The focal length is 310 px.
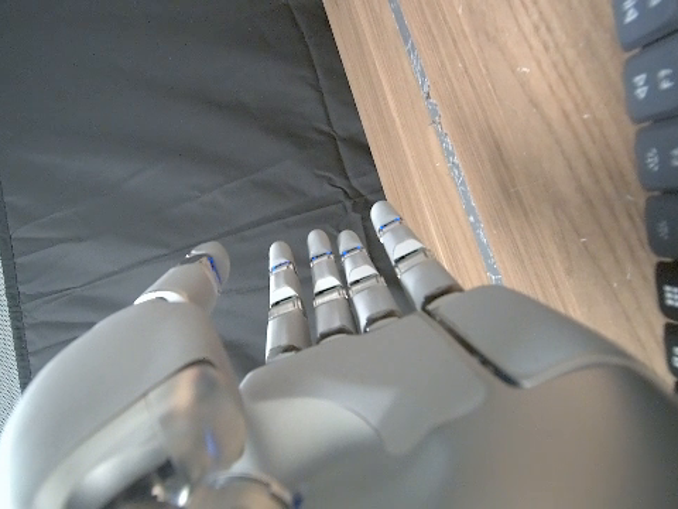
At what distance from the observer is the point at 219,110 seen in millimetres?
598

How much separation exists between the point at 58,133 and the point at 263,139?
17.84 inches

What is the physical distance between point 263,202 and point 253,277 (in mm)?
130

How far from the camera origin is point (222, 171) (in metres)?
0.586

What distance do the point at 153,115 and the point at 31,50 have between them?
1.096 ft

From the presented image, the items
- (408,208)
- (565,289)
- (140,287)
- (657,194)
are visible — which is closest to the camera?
(657,194)

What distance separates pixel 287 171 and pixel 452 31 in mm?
395

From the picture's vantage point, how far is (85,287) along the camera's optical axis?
0.579 meters

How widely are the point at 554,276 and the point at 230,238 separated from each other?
1.644 feet

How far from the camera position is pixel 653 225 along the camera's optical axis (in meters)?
0.109

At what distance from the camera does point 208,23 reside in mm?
615

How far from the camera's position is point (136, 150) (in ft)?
1.956

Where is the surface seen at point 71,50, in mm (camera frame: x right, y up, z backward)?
(-578, 406, -615)

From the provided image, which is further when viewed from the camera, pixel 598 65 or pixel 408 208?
pixel 408 208

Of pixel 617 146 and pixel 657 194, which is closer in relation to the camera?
pixel 657 194

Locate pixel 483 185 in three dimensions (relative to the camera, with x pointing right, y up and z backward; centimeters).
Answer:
(10.1, 4.5, -24.1)

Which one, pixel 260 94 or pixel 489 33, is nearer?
pixel 489 33

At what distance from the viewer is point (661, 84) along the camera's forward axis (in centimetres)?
9.4

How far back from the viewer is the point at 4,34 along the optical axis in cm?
62.1

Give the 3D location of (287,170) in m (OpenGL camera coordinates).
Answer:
(-0.099, 0.143, -0.578)

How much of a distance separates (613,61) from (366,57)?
36.1cm

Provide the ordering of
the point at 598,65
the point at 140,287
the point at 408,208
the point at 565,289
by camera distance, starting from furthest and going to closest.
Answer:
the point at 140,287, the point at 408,208, the point at 565,289, the point at 598,65

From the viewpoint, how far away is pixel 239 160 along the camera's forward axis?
58.7 centimetres
